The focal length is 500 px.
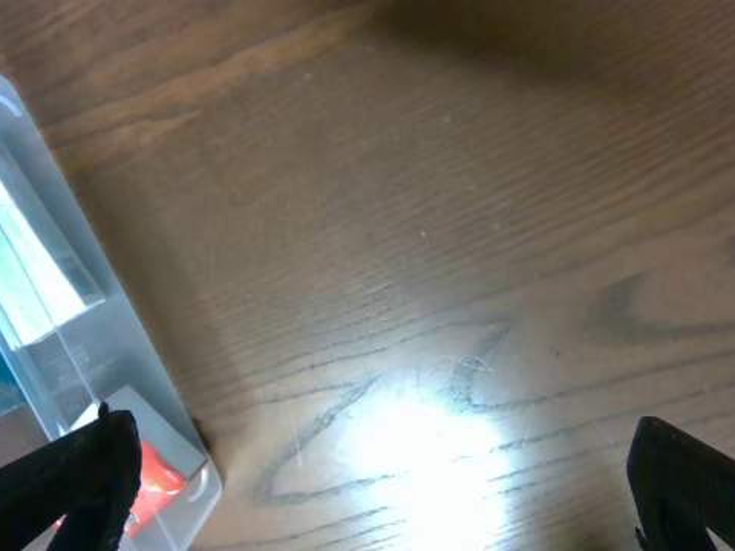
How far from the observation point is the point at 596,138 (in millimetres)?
257

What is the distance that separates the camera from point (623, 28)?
0.811 feet

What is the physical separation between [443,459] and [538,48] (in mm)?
237

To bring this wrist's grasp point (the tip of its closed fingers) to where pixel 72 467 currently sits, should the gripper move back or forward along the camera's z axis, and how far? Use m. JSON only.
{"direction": "back", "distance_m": 0.018}

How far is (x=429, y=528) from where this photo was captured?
305mm

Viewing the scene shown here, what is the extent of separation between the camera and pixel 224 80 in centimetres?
27.9

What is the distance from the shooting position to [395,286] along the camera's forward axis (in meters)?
0.284

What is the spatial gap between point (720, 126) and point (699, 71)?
30 millimetres

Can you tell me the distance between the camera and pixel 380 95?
0.883ft

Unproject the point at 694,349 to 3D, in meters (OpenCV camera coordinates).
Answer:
(0.181, 0.041, 0.267)

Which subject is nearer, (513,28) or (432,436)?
(513,28)

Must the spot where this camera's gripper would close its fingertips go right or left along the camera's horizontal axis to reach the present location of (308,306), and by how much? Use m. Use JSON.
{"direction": "left", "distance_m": 0.037}

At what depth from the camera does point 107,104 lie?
0.291m

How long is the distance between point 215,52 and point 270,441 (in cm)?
23.1

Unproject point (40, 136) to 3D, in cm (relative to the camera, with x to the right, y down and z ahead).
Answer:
(-19.4, -8.3, 29.9)

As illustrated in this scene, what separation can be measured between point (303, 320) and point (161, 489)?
126 millimetres

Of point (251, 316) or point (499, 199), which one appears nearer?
point (499, 199)

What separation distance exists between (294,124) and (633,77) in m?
0.181

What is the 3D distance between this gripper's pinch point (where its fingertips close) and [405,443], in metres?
0.215

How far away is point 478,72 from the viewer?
0.260m

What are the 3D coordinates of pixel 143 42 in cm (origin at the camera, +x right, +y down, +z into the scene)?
(-12.6, -13.2, 28.2)

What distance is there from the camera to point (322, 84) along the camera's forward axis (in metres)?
0.272

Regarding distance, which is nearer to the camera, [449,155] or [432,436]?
[449,155]

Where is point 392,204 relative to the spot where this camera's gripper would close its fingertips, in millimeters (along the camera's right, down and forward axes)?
(12, -74, 183)

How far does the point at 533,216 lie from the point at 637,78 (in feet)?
0.285
